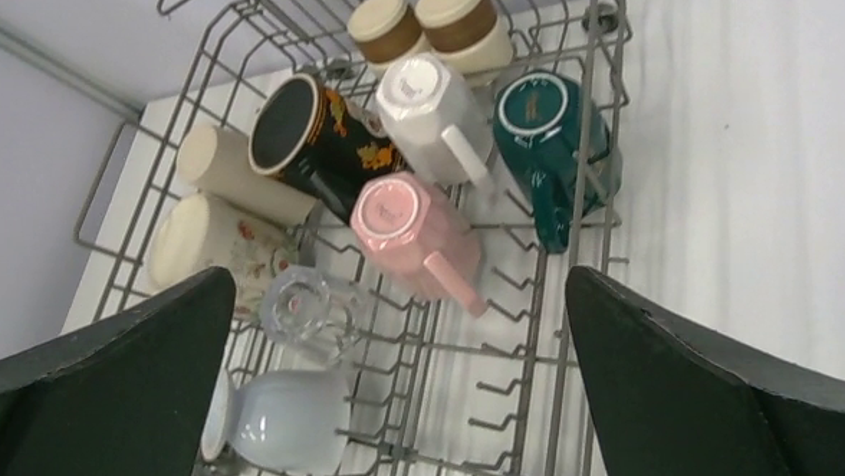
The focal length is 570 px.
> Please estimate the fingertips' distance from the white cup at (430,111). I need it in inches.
About 11.6 inches
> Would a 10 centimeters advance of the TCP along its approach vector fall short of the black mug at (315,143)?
Yes
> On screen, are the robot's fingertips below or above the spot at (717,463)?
Above
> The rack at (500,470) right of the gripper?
Yes
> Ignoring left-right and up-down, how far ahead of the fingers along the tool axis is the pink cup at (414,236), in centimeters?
About 15.5 centimeters
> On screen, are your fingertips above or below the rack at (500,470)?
Above
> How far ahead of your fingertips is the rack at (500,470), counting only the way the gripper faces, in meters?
About 0.036 meters
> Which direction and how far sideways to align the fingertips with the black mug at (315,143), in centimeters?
Left by 7.9 centimeters
